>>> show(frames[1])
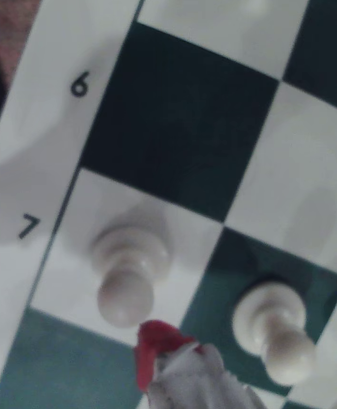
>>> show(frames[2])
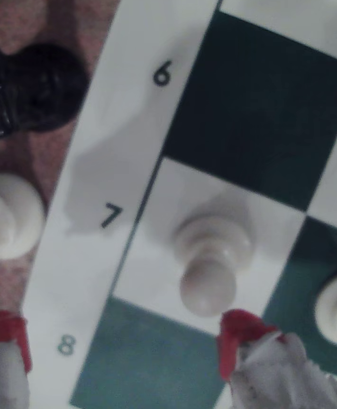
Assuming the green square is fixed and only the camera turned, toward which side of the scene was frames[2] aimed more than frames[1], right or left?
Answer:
left
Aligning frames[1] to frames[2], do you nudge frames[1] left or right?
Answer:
right
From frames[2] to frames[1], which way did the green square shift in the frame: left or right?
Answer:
left
